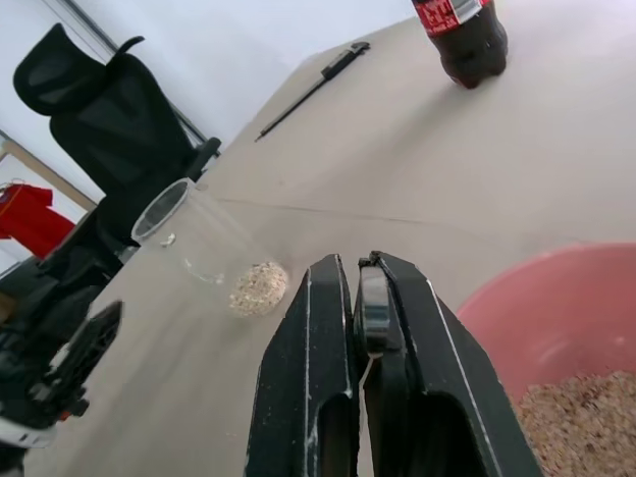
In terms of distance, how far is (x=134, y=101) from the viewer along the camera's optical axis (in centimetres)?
102.7

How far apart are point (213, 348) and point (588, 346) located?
29.4 centimetres

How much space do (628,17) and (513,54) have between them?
8.7cm

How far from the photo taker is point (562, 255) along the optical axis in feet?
0.58

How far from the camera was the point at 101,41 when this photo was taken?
1.30m

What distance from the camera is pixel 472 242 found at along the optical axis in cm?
26.7

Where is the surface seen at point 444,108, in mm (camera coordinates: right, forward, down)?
(124, 391, -128)

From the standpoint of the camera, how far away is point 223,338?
371 millimetres

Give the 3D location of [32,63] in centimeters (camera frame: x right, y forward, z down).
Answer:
(-70.2, 95.7, -43.0)

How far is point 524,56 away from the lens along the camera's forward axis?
36.6cm

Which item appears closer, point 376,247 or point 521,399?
point 521,399

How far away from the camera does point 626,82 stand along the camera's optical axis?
0.908 ft

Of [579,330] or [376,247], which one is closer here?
[579,330]

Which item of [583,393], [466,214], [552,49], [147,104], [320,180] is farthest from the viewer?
[147,104]

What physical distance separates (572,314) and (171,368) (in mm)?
343

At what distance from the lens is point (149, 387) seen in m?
0.39

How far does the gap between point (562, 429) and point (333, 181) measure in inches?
12.15

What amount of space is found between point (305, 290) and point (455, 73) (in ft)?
1.24

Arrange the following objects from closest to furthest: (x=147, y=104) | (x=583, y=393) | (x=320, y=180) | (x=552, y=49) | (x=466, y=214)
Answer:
1. (x=583, y=393)
2. (x=466, y=214)
3. (x=552, y=49)
4. (x=320, y=180)
5. (x=147, y=104)

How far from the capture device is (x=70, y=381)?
11.95 inches

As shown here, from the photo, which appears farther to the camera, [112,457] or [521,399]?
[112,457]

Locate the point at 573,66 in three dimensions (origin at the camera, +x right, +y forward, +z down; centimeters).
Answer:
(20.5, 31.8, -13.8)

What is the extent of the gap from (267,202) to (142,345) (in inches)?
8.77
